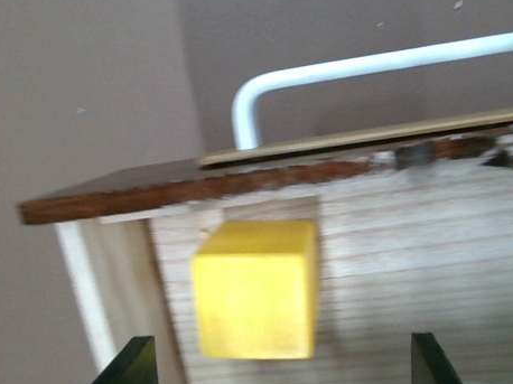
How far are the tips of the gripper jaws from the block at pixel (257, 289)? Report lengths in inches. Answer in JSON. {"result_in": 1.0}
